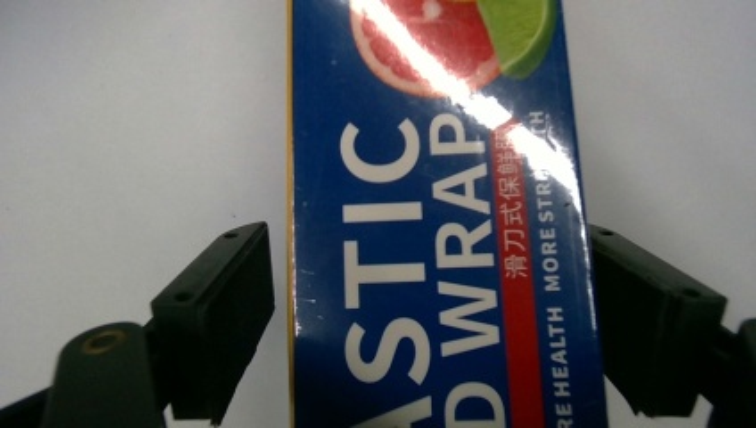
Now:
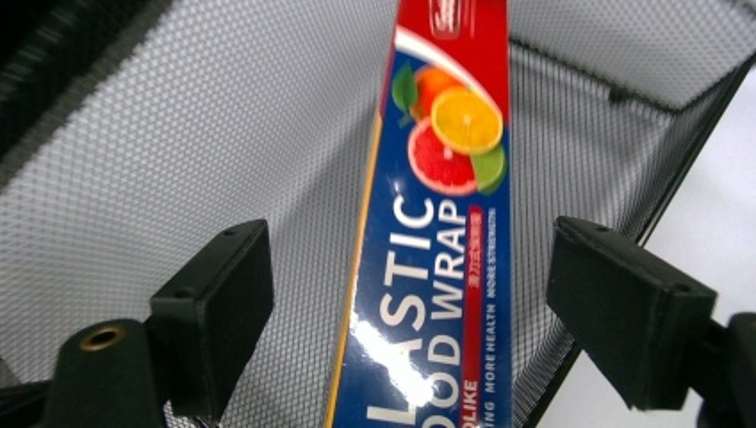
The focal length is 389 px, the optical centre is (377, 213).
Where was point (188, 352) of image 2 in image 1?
on the gripper
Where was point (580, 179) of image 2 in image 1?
out of view
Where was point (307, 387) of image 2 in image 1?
out of view
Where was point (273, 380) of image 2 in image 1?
out of view
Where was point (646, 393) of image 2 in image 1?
on the gripper
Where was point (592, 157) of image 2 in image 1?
out of view
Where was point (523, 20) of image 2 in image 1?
out of view
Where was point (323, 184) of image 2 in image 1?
out of view
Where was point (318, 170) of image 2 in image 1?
out of view
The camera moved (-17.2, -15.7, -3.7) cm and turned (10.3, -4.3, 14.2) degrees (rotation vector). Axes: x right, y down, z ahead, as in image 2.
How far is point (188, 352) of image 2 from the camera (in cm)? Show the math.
Match in image 1: it moves with the camera, so can't triangulate
Depth by eye ≈ 6.4 cm
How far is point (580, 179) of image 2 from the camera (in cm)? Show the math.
Match in image 1: out of view, so can't triangulate
Depth by eye ≈ 22.6 cm
